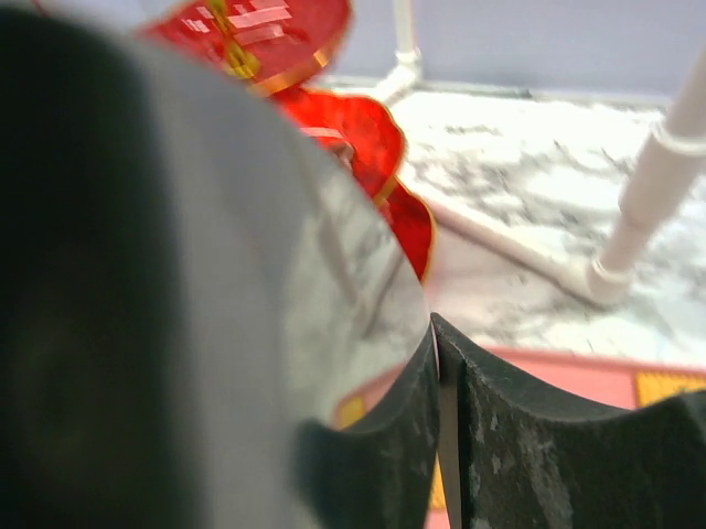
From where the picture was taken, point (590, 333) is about 14 inches away.
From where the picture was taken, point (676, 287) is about 15 inches away.
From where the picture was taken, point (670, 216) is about 11 inches away.
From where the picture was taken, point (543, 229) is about 17 inches away.
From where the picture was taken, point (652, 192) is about 10 inches away.
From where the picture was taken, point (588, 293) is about 14 inches away.
